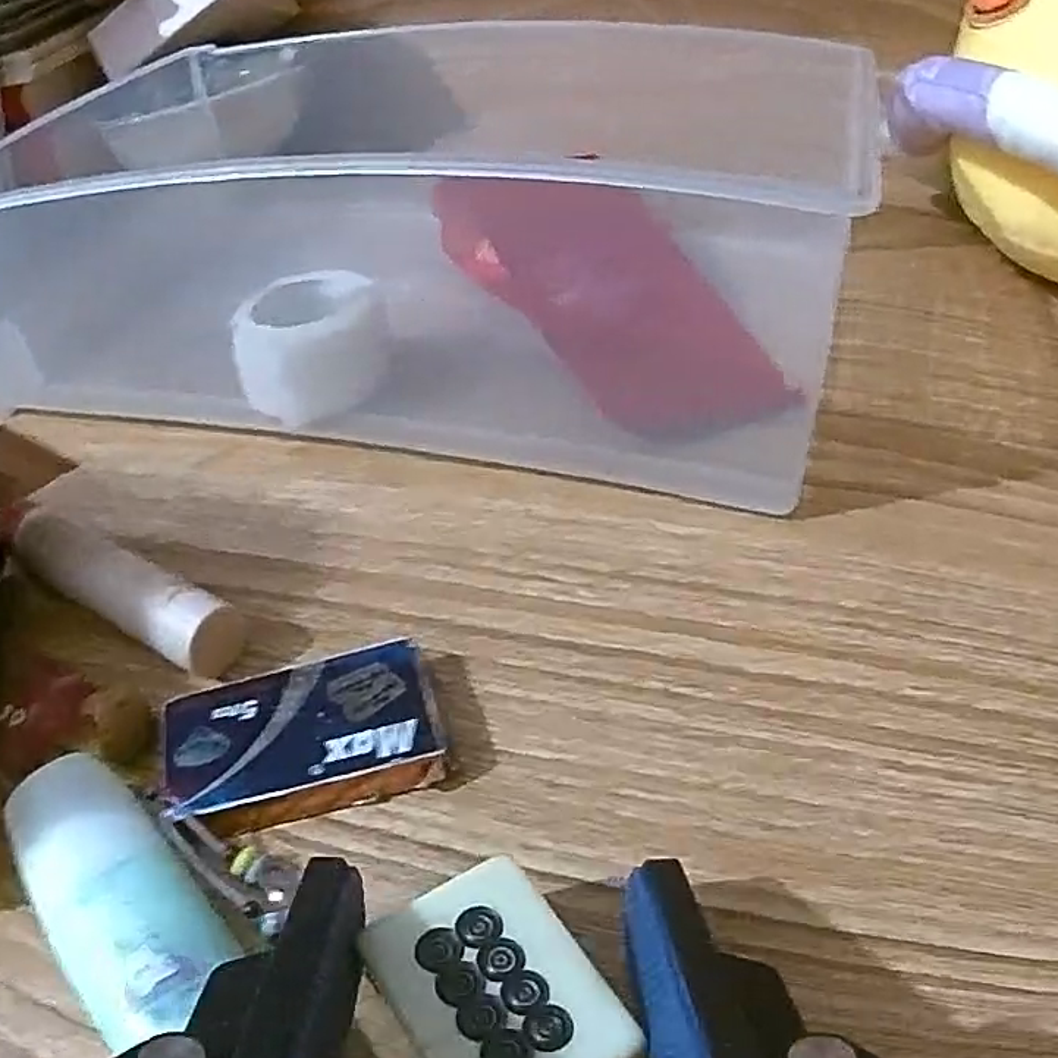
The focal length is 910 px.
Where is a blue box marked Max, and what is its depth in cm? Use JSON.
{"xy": [305, 740], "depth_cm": 14.9}
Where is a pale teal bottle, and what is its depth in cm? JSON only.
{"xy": [115, 903], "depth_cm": 12.3}
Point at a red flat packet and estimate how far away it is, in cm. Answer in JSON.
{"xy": [628, 329], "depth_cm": 16.1}
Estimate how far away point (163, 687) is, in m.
0.170
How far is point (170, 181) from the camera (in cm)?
16.4
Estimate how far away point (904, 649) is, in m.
0.158
